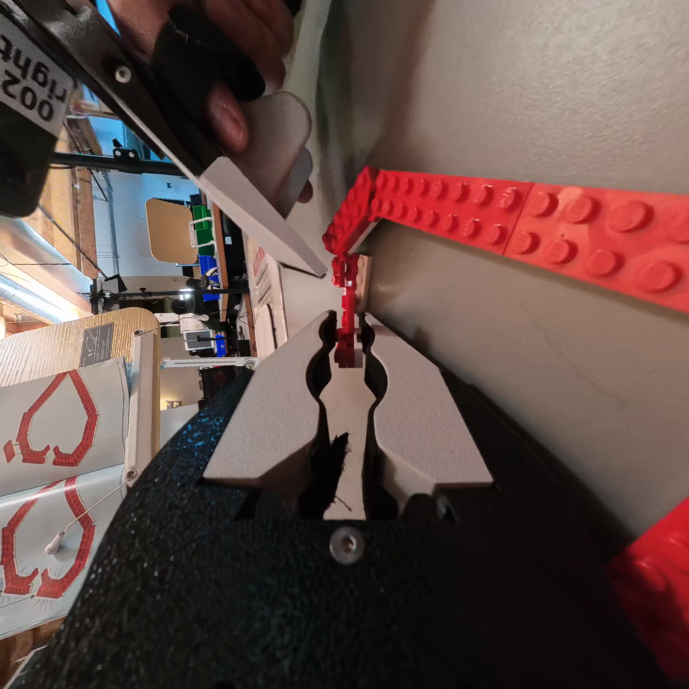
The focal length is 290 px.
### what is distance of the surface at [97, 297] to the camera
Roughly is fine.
135cm

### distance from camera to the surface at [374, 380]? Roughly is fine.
10cm

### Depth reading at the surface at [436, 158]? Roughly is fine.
10cm

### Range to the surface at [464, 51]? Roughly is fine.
9cm

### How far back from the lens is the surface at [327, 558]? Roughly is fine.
5cm

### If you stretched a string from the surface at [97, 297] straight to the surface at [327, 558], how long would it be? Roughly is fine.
176cm

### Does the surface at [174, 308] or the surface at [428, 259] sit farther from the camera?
the surface at [174, 308]

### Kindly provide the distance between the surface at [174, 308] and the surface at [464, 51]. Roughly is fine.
302cm

